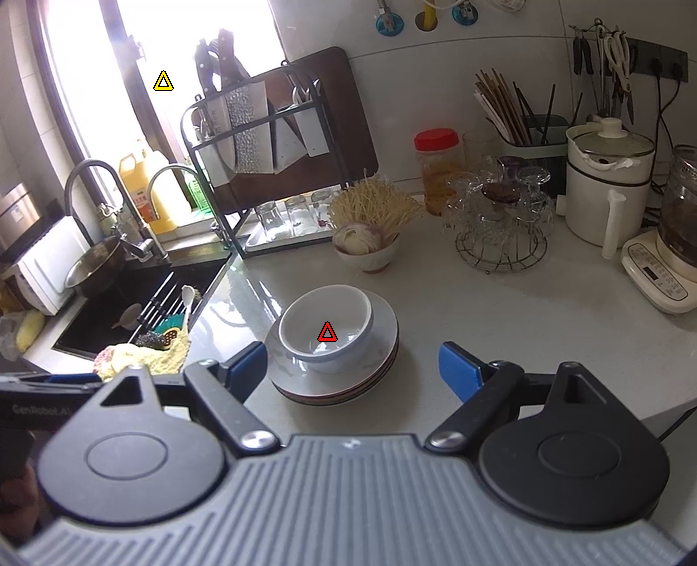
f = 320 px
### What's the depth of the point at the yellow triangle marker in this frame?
29.0 inches

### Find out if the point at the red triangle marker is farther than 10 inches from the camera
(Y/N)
Y

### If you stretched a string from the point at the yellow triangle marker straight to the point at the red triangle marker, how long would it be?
35.6 inches

